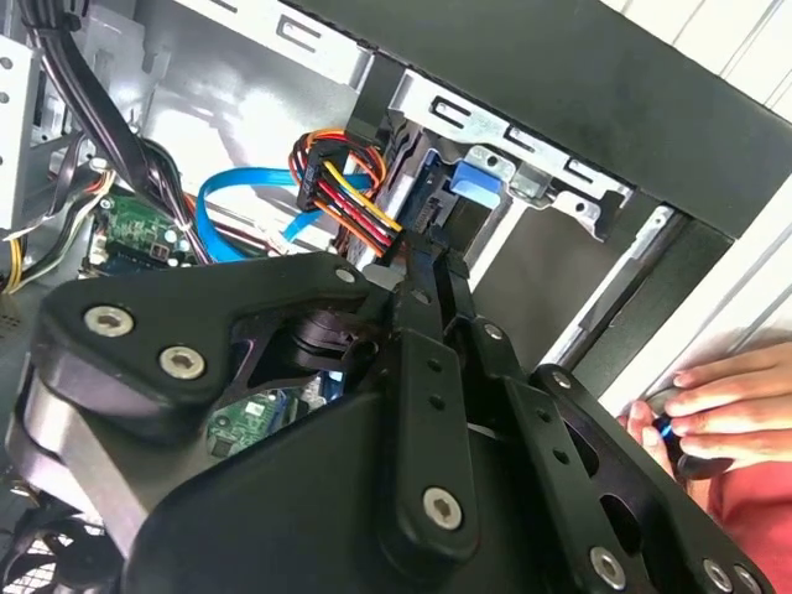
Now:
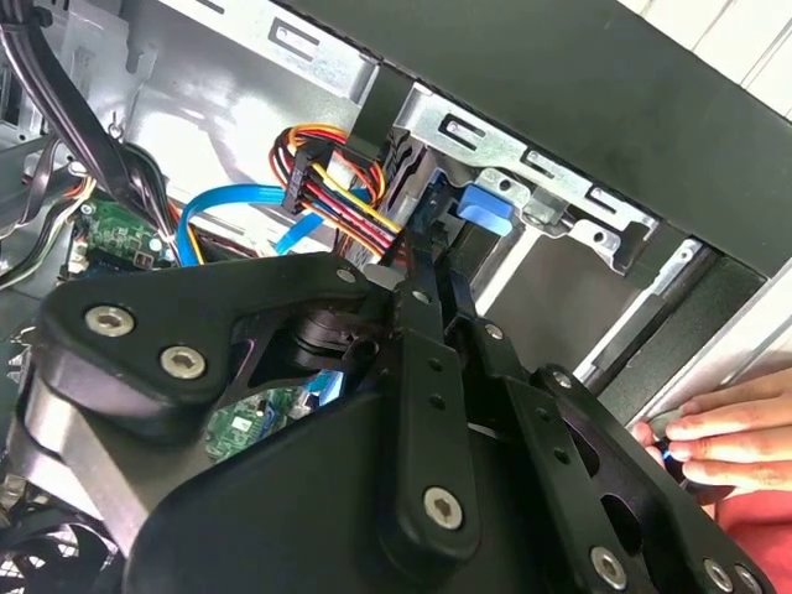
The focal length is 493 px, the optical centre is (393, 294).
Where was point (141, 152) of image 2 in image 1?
[157, 147]
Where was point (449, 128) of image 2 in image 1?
[438, 108]
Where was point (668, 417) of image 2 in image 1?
[667, 395]
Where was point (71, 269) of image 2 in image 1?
[92, 261]
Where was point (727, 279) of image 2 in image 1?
[697, 241]
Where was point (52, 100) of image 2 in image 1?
[82, 99]
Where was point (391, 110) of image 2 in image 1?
[386, 94]
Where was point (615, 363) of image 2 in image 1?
[600, 324]
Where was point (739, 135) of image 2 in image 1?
[700, 108]
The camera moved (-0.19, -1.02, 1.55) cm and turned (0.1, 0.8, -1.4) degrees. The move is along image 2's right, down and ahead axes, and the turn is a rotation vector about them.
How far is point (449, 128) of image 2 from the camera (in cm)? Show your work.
Match in image 1: (438, 108)
Lens distortion: small
Without the rotation = (438, 108) rotated by (-0.1, -0.8, 1.4) degrees = (436, 110)
Parallax in y = 110 - 128 = -18 px
Pixels from centre = 110 - 294 = -184 px
Depth = (focal length * move down - pixels from centre * move ahead) / parallax = (493 * (-1.02) - (-184) * 1.55) / (-18) = (-502.86 - (-285.2)) / (-18) = -217.66 / (-18) = 12.1 cm
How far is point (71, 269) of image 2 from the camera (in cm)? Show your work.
Match in image 1: (92, 261)
Lens distortion: small
Without the rotation = (92, 261) rotated by (-0.1, -0.8, 1.4) degrees = (83, 254)
Parallax in y = 254 - 269 = -15 px
Pixels from centre = 254 - 294 = -40 px
Depth = (focal length * move down - pixels from centre * move ahead) / parallax = (493 * (-1.02) - (-40) * 1.55) / (-15) = (-502.86 - (-62)) / (-15) = -440.86 / (-15) = 29.4 cm
